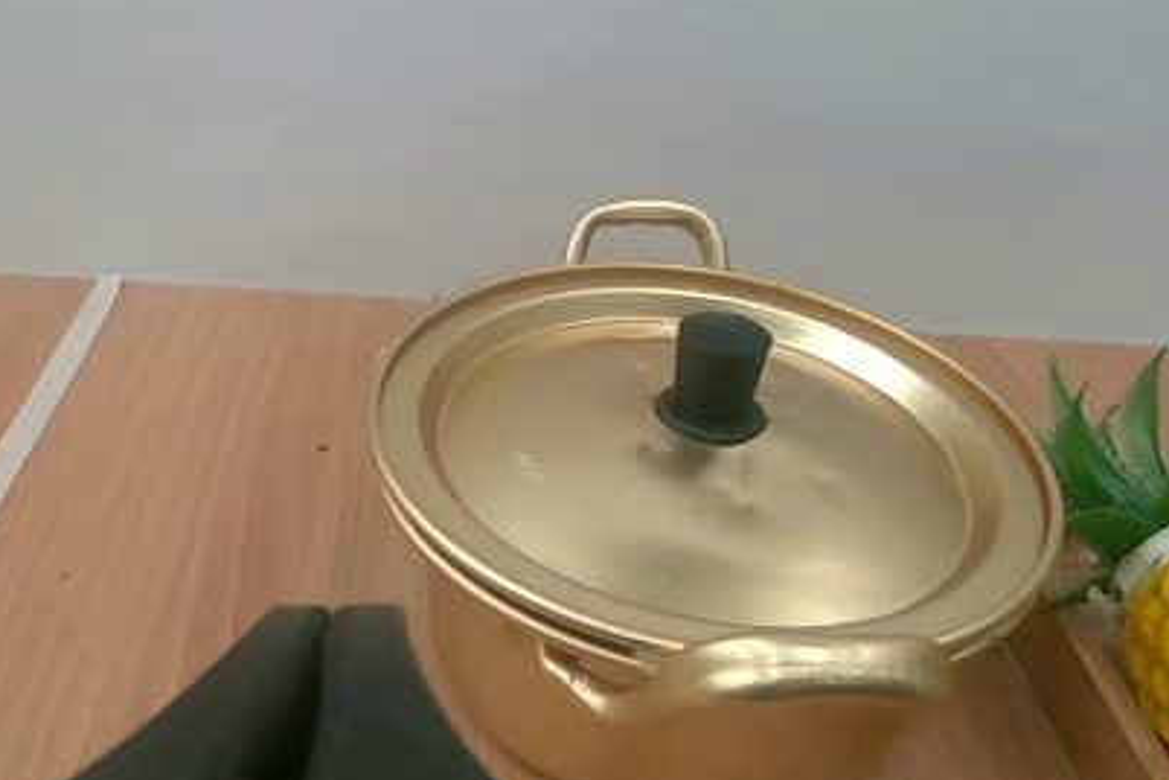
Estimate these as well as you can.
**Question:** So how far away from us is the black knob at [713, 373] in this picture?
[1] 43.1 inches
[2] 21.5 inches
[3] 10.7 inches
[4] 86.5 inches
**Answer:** [3]

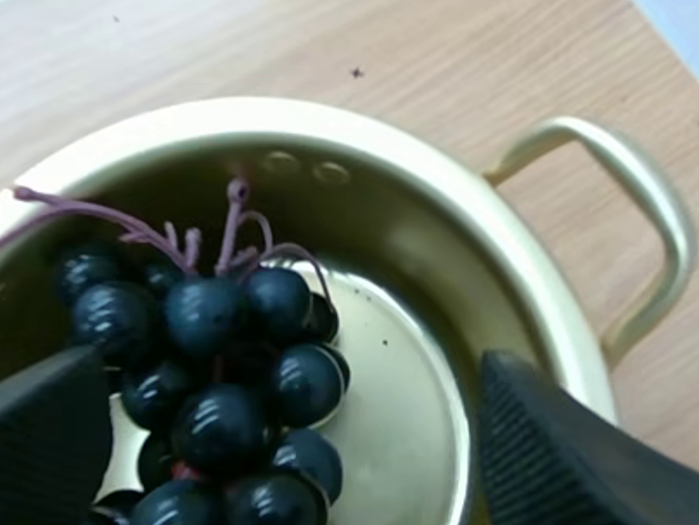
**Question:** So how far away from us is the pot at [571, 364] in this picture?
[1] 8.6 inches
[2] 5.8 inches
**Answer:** [2]

